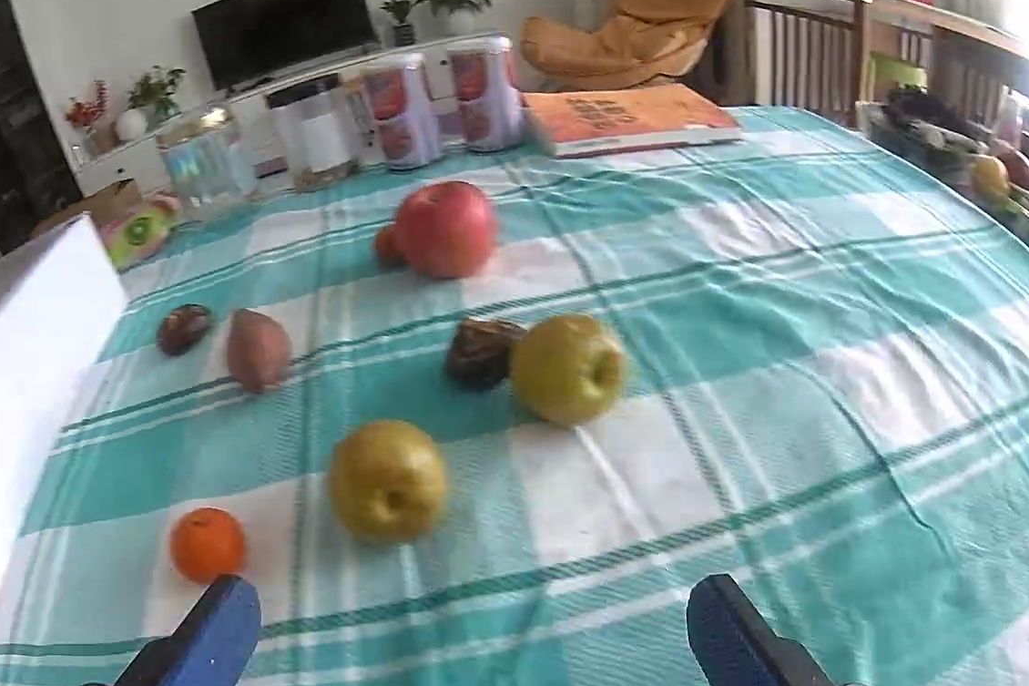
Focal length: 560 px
**Question:** Give your best guess for how wide the red apple at <443, 227> is. In centimeters, please. Tell me briefly.
**Answer:** Edge to edge, the red apple at <443, 227> spans 6.5 centimeters.

**Question:** What's the range from the camera to the red apple at <443, 227>, in centimeters? Tell me briefly.
**Answer:** The red apple at <443, 227> is at a depth of 32.9 centimeters.

